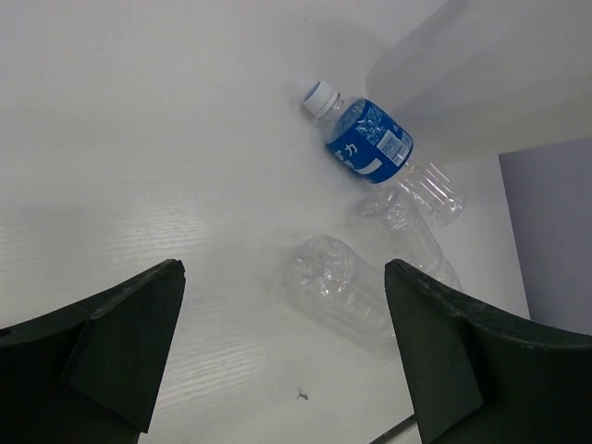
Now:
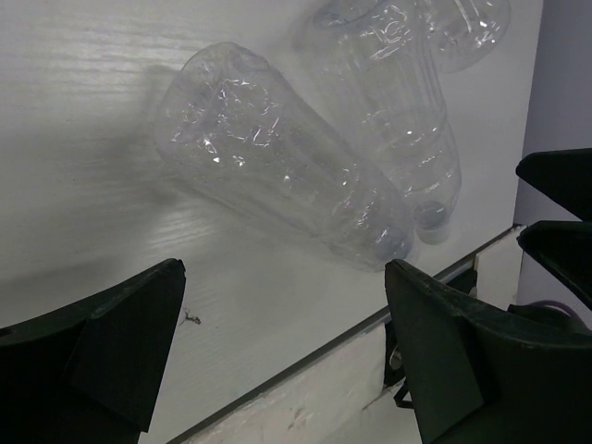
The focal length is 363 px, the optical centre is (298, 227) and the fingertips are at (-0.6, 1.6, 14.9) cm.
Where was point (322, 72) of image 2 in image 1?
[363, 238]
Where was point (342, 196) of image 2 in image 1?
[385, 311]
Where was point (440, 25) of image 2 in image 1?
[426, 203]
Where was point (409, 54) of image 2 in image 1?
[411, 225]
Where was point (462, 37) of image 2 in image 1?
[441, 207]
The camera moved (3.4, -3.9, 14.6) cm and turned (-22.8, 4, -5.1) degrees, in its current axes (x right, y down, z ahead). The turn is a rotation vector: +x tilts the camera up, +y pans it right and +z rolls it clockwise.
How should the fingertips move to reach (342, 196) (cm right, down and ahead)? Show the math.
Same point in image 1: (385, 311)
Lens distortion: small
Without the rotation = (385, 311) rotated by (22.8, -4, 5.1) degrees = (356, 171)
Disparity in y = 171 - 196 = -25 px
Pixels from centre = 171 - 227 = -56 px
Depth = (focal length · move down - pixels from centre · move ahead) / disparity = (363 · (-3.9) - (-56) · 14.6) / (-25) = (-1415.7 - (-817.6)) / (-25) = -598.1 / (-25) = 23.9 cm
Right of the camera = (x - centre x) · depth / focal length = (342 - 298) · 23.9 / 363 = 2.9 cm
Down from the camera = (y - centre y) · depth / focal length = (196 - 227) · 23.9 / 363 = -2.0 cm
From the fingertips = (right, down, depth) - fingertips = (2.9, -2.0, 23.9) - (-0.6, 1.6, 14.9) = (3.5, -3.6, 9.0) cm
If I closed now, would that point be between the fingertips? no
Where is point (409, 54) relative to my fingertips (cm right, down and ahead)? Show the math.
Same point in image 1: (411, 225)
Lens distortion: small, but the parallax is too slight for a reliable depth
Depth by eye ≈ 26.9 cm
Right of the camera ≈ 8.3 cm
Down from the camera ≈ -13.0 cm
From the fingertips = (right, down, depth) - fingertips = (8.3, -13.0, 26.9) - (-0.6, 1.6, 14.9) = (8.9, -14.6, 12.0) cm
If I closed now, would that point be between the fingertips? no
